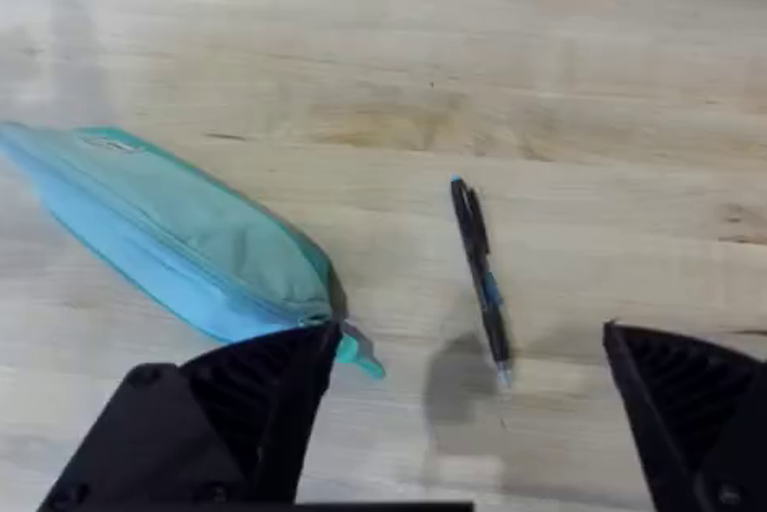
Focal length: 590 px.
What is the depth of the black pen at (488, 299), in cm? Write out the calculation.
Actual size ≈ 14.4 cm
Endpoints: (460, 179), (508, 384)
Size in pixels = √((508 - 460)² + (384 - 179)²) = 211 px
Distance from the camera = focal length · actual size / size in pixels = 590 · 14.4 / 211 = 40.3 cm
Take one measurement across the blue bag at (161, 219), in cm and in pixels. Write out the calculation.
Actual size ≈ 8.3 cm
Endpoints: (126, 277), (192, 169)
Size in pixels = √((192 - 126)² + (277 - 169)²) = 127 px
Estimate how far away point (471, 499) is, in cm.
38.8
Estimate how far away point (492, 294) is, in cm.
39.9
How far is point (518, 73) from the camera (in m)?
0.425
